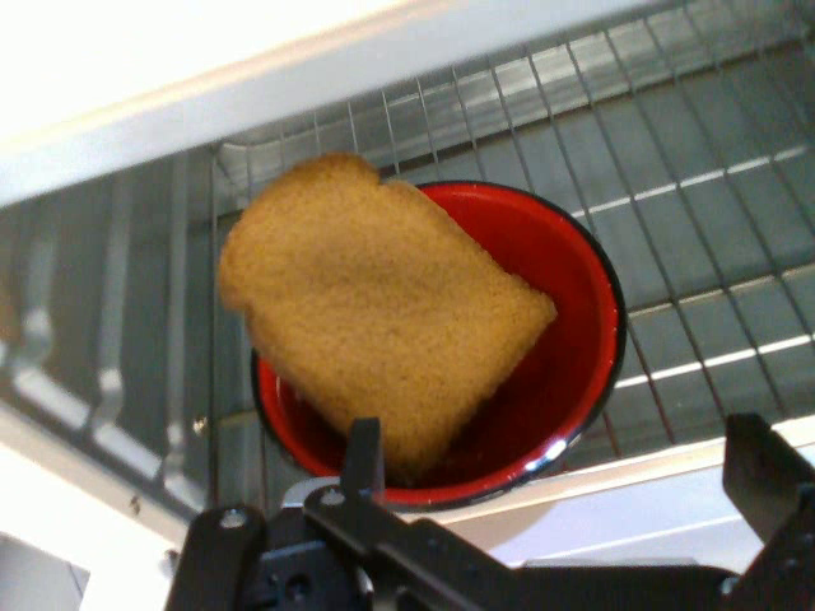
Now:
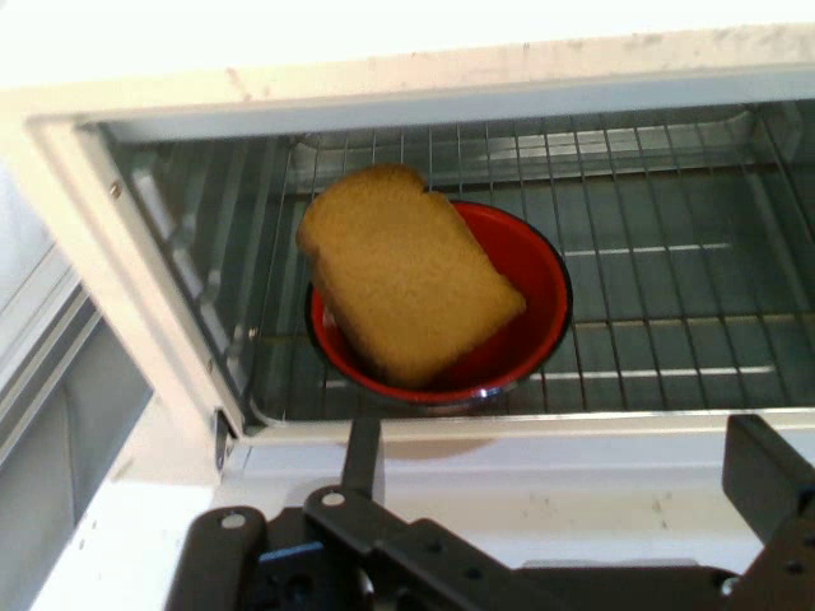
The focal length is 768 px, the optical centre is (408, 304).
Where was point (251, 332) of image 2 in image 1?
[197, 425]
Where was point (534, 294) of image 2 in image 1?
[563, 292]
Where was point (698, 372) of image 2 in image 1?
[811, 337]
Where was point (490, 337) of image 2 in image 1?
[518, 365]
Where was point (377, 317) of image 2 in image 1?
[353, 378]
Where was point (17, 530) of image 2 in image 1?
out of view
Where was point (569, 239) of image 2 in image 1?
[591, 190]
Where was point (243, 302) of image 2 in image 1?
[175, 388]
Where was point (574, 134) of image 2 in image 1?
[568, 48]
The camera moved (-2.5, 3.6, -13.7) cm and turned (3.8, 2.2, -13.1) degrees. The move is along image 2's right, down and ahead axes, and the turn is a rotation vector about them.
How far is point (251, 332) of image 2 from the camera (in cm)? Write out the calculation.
Same point in image 1: (197, 425)
Lens distortion: small
Corrected for the turn = (197, 425) rotated by (-3.8, -2.2, 13.1) degrees = (134, 423)
Parallax in x = 134 - 251 = -117 px
Pixels from centre = 134 - 408 = -274 px
Depth = (focal length * move right - pixels from centre * move ahead) / parallax = (768 * (-2.5) - (-274) * (-13.7)) / (-117) = (-1920 - 3753.8) / (-117) = -5673.8 / (-117) = 48.5 cm
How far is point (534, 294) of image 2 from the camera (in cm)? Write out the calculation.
Same point in image 1: (563, 292)
Lens distortion: small
Corrected for the turn = (563, 292) rotated by (-3.8, -2.2, 13.1) degrees = (526, 374)
Parallax in y = 374 - 294 = 80 px
Pixels from centre = 374 - 304 = 70 px
Depth = (focal length * move down - pixels from centre * move ahead) / parallax = (768 * 3.6 - 70 * (-13.7)) / 80 = (2764.8 - (-959)) / 80 = 3723.8 / 80 = 46.5 cm
